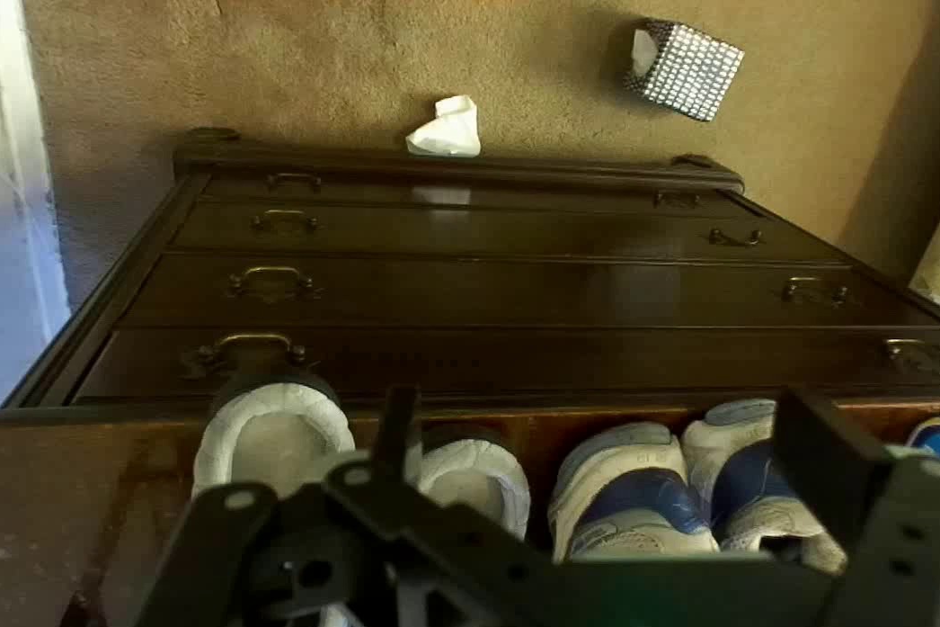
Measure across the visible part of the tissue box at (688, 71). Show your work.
Real size ≈ 16.0 cm
Edges: (634, 48), (727, 87)
Apparent size = √((727 - 634)² + (87 - 48)²) = 101 px
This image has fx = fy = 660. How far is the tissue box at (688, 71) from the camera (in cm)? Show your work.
Distance = focal length × real size / apparent size = 660 × 16.0 / 101 = 104.6 cm
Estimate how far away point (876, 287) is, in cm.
75.8
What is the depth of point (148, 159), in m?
1.07
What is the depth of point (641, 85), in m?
1.04
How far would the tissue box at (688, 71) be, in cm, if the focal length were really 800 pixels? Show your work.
Distance = focal length × real size / apparent size = 800 × 16.0 / 101 = 126.7 cm
